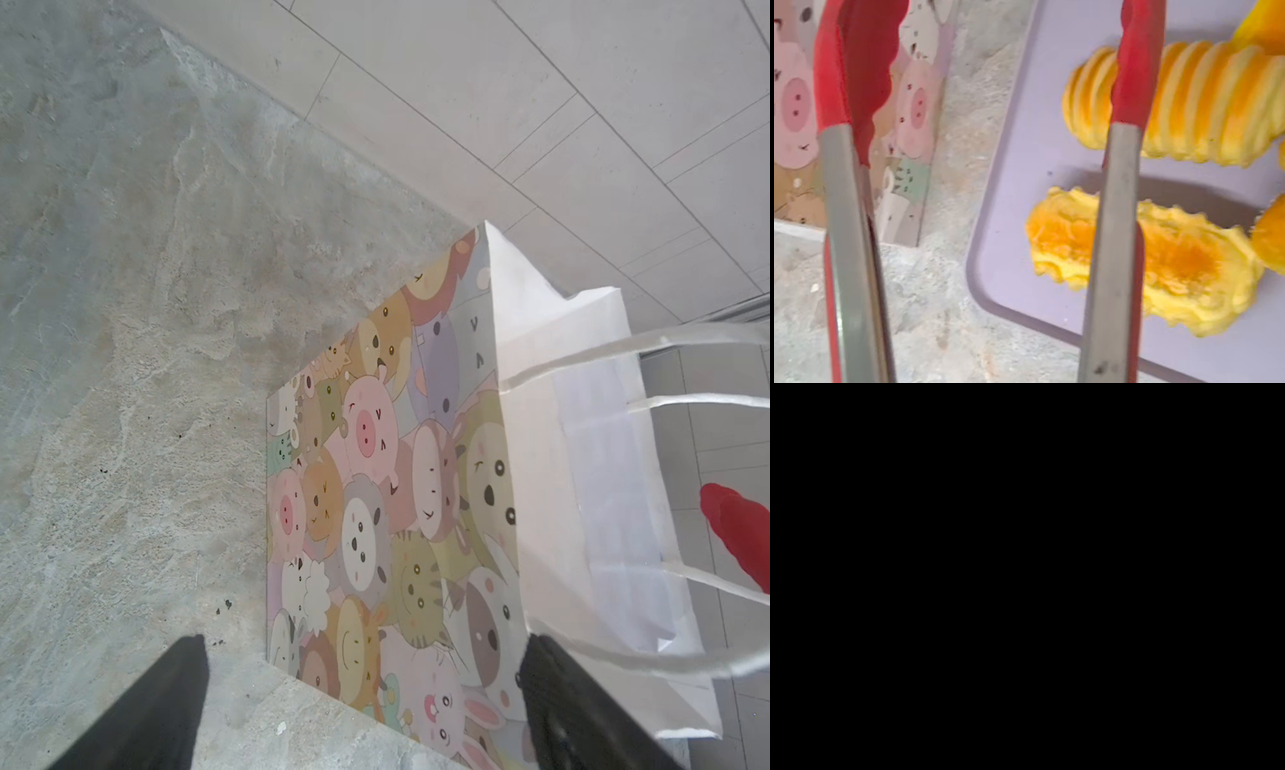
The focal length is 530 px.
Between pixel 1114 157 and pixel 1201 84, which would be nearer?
pixel 1114 157

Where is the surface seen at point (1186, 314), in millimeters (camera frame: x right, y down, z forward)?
(90, 70, 317)

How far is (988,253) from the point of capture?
40.6 centimetres

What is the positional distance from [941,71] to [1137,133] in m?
0.363

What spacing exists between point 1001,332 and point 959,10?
25.1 cm

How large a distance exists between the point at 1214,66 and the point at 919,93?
0.697 ft

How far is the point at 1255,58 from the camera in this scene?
0.303 m

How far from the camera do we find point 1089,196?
34.9cm

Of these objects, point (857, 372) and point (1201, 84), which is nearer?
point (857, 372)

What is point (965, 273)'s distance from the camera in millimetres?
396

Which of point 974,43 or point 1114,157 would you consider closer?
point 1114,157

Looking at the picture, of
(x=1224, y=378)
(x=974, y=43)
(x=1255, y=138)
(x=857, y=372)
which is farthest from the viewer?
(x=974, y=43)

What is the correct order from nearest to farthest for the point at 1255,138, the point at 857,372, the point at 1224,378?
the point at 857,372 < the point at 1255,138 < the point at 1224,378

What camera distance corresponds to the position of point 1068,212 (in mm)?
346

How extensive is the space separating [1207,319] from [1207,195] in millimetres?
85

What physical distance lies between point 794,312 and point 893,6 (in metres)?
0.410

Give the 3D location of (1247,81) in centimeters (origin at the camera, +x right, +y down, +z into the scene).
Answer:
(11.3, -5.2, 29.9)

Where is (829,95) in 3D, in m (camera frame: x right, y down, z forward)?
(-0.038, -0.016, 0.099)

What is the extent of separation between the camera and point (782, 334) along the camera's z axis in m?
0.460

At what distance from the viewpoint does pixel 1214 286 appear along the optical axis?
31.4 centimetres

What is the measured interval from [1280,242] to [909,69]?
27.0 centimetres

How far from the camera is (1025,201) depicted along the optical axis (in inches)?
15.94

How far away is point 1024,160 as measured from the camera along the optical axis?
1.351ft
